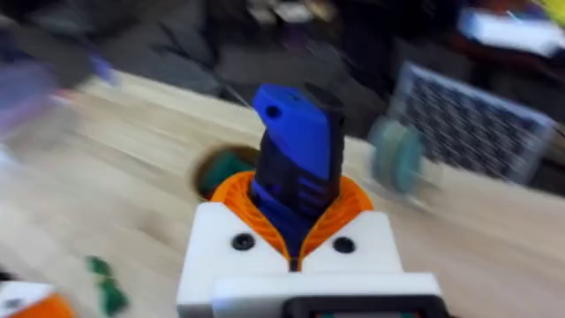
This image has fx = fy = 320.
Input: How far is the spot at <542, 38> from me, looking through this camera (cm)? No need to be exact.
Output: 121 cm.
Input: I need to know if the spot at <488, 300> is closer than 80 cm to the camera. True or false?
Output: True.
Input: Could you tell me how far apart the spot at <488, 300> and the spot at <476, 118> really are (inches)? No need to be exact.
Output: 46 in.
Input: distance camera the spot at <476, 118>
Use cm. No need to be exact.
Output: 143 cm.
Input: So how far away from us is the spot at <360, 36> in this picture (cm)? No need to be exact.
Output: 175 cm.
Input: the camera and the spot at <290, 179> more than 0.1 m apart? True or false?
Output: True.
